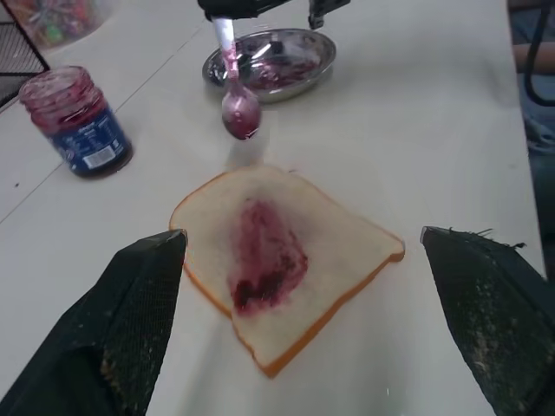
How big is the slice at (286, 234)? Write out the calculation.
Actual span ≈ 10.7 cm
Endpoints: (212, 302), (328, 197)
Span in pixels = √((328 - 212)² + (302 - 197)²) = 156 px
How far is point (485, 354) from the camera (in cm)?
7.1
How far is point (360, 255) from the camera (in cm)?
20.8
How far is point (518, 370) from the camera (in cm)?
6.1
